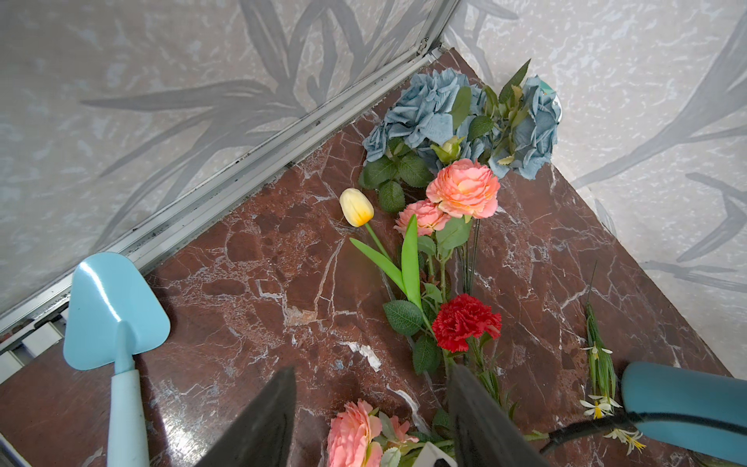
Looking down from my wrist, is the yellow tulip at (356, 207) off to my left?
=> yes
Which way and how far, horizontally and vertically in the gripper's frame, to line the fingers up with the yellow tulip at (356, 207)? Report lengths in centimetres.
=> In the gripper frame, pointing the fingers straight at the yellow tulip at (356, 207) calls for a shift of 1.8 cm left and 2.9 cm down.
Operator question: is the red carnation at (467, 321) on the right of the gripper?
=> yes
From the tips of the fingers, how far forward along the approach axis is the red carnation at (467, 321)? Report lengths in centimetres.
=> Approx. 13.8 cm.
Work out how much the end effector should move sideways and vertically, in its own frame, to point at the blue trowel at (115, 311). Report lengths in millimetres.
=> In the end effector's frame, pointing the fingers straight at the blue trowel at (115, 311) calls for a shift of 224 mm left and 73 mm down.
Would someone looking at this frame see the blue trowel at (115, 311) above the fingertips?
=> Yes.
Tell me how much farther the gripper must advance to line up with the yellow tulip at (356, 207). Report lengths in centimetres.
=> Roughly 23.0 cm.
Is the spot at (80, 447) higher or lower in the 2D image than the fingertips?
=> The spot at (80, 447) is lower in the 2D image.
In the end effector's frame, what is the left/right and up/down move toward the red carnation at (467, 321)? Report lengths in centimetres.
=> Move the gripper 9.8 cm right and 10.9 cm down.
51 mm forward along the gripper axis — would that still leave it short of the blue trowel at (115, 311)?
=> yes
